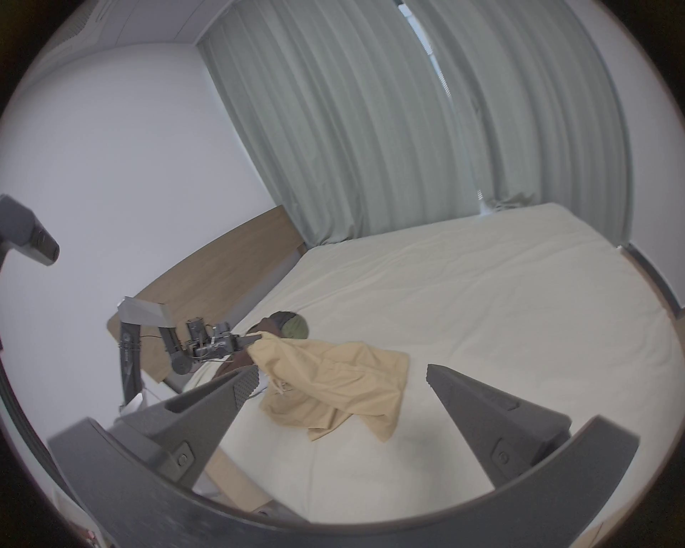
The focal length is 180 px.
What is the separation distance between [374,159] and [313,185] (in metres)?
0.508

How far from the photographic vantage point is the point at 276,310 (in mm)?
963

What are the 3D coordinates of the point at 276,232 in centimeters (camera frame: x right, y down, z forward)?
(-53.6, -34.4, 143.5)

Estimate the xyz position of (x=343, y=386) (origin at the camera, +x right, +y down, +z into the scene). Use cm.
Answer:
(0.2, 25.9, 39.1)

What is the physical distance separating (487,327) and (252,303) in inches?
49.47

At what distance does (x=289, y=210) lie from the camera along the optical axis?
152.3cm

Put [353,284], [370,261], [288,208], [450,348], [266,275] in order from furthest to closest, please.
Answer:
1. [288,208]
2. [266,275]
3. [370,261]
4. [353,284]
5. [450,348]

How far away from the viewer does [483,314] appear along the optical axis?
17.85 inches

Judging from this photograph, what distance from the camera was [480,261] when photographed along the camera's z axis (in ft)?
2.103

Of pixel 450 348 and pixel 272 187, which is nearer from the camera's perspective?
pixel 450 348

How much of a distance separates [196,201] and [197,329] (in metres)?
0.976

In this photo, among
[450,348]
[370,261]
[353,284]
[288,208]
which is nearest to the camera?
[450,348]

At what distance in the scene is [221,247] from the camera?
104.1cm

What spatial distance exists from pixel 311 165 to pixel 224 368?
1364 mm

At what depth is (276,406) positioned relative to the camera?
458 millimetres

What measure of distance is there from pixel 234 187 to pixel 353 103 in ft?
3.359

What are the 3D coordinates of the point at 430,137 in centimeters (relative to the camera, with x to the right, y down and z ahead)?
(51.8, -80.2, 87.1)

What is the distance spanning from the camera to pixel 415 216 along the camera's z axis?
121.5cm

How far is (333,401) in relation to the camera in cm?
38.3

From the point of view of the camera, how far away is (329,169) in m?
1.233

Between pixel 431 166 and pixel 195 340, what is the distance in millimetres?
1398

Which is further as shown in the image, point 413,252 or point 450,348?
point 413,252

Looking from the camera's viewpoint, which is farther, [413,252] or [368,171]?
[368,171]
